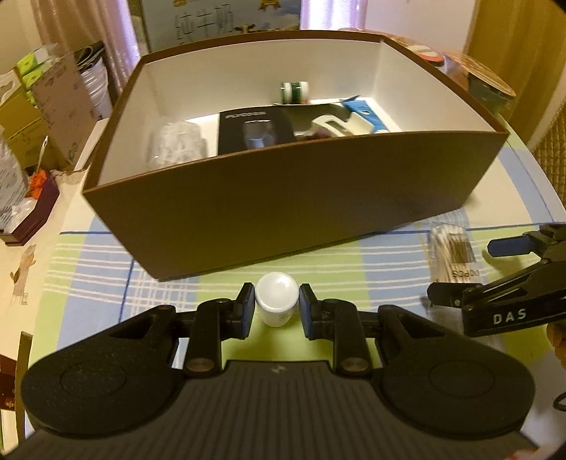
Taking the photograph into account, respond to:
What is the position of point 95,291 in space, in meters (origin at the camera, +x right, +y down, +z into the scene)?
(-0.176, 0.064, 0.205)

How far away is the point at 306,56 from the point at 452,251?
0.980 feet

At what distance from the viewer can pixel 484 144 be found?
0.166 metres

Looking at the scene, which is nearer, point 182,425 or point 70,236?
point 182,425

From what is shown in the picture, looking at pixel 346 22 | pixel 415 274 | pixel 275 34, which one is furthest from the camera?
pixel 346 22

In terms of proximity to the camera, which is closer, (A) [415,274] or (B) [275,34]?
(A) [415,274]

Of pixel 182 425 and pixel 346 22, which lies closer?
pixel 182 425

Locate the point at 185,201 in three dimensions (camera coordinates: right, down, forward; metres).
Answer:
(-0.052, -0.013, 0.144)

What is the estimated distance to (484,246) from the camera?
23.0cm

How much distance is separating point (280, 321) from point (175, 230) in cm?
8.9

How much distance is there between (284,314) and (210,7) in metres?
0.391

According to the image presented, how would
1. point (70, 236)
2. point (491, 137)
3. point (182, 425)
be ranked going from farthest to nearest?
point (70, 236), point (491, 137), point (182, 425)

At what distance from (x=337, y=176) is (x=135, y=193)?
118mm

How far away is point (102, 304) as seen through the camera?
0.198m

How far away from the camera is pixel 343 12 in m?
0.934

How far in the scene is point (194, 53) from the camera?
0.266 metres

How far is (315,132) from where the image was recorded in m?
0.249

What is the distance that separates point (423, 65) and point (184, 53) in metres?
0.296

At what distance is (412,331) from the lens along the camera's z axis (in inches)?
3.08

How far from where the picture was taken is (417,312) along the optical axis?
19.6cm

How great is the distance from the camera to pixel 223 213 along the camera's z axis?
16.1cm

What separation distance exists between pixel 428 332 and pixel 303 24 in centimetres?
138.3

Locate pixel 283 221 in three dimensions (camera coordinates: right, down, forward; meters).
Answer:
(0.004, -0.003, 0.185)
